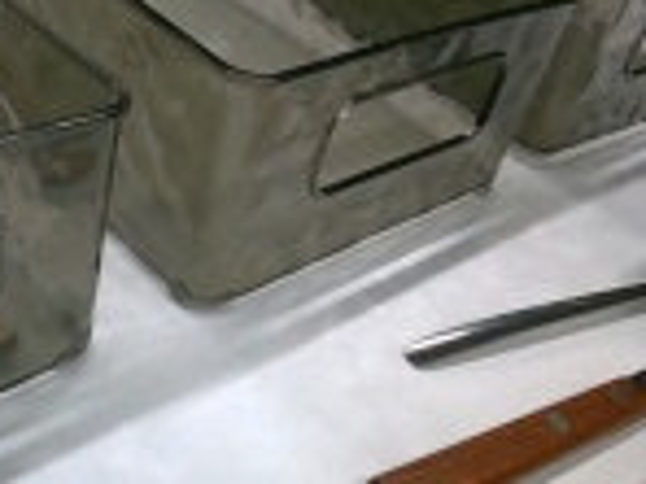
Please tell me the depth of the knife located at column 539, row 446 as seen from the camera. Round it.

10in or so.

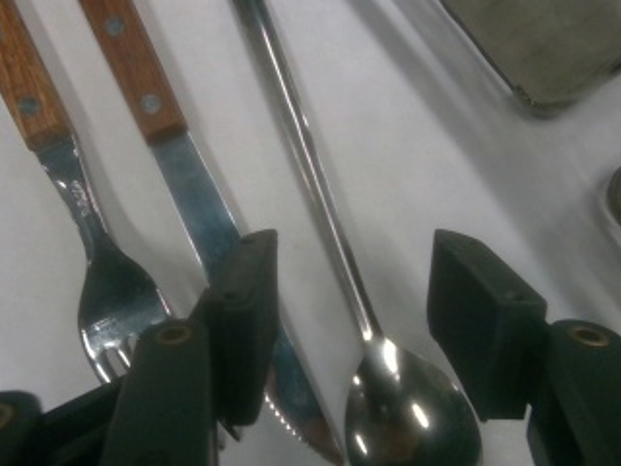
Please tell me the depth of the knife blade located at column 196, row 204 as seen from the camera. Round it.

5in or so.

